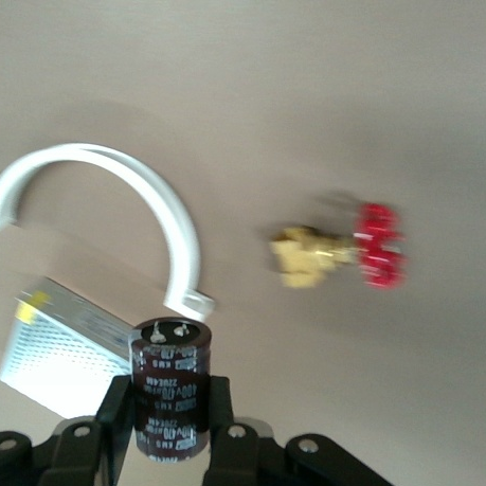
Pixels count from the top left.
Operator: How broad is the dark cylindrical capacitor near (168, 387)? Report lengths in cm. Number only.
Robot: 2.7
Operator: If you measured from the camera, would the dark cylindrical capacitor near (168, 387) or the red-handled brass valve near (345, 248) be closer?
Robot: dark cylindrical capacitor
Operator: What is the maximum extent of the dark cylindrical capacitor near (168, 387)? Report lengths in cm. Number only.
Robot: 5.2
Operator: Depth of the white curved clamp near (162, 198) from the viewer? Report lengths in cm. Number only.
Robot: 27.1
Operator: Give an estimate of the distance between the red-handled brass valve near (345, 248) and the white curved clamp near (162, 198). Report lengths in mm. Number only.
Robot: 120
